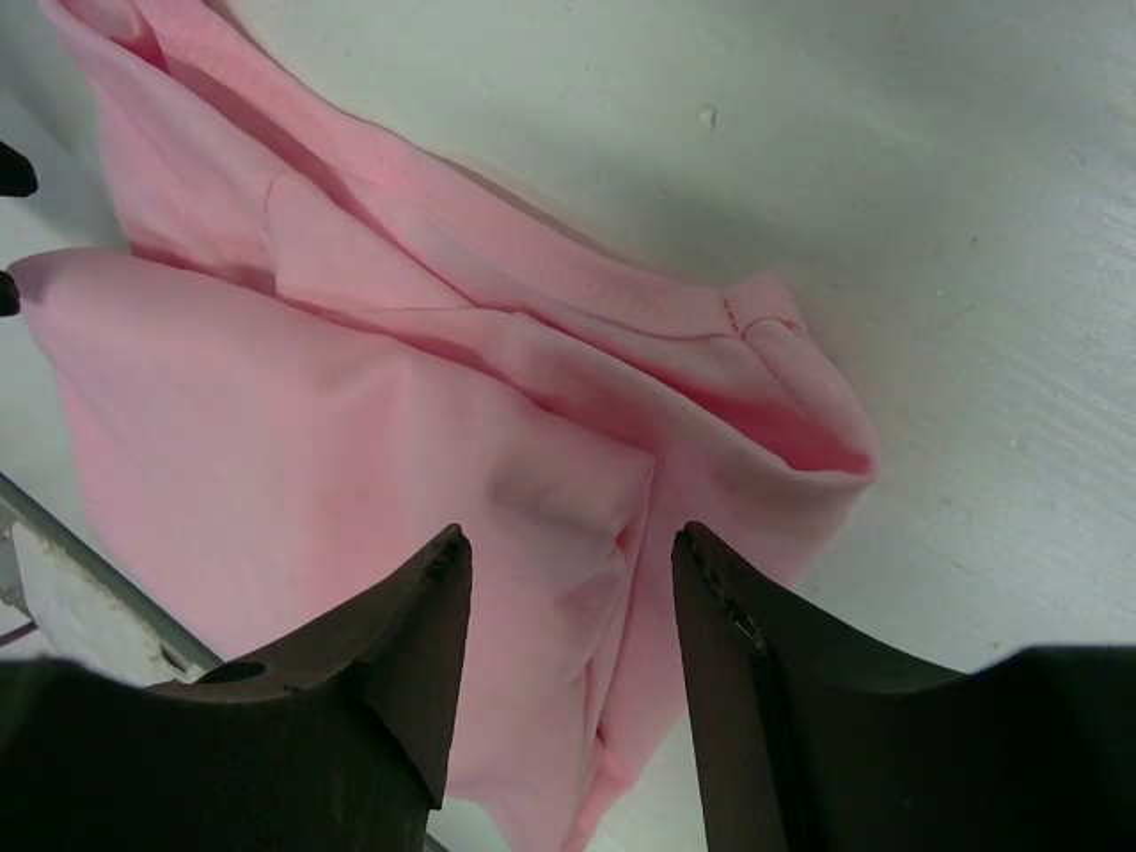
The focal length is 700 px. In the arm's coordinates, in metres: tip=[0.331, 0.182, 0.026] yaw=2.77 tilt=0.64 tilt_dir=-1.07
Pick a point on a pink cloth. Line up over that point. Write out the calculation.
Pink cloth: at (341, 355)
Spot straight below the gripper: (594, 512)
Gap right in the image ≈ -0.075 m
Gap up in the image ≈ 0.024 m
Image right, in the arm's axes = (cos(yaw), sin(yaw)) = (cos(2.77), sin(2.77)) = (-0.932, 0.363)
Image up, in the arm's axes = (-sin(yaw), cos(yaw)) = (-0.363, -0.932)
Move = gap right × image right + gap up × image up = -0.075 × (-0.932, 0.363) + 0.024 × (-0.363, -0.932) = (0.061, -0.050) m
New position = tip + move = (0.331, 0.182) + (0.061, -0.050) = (0.392, 0.132) m
Length of the move = √(0.061² + (-0.050)²) = 0.079 m
Already lined up (within 0.02 m)? 0.079 ≥ 0.02, so no
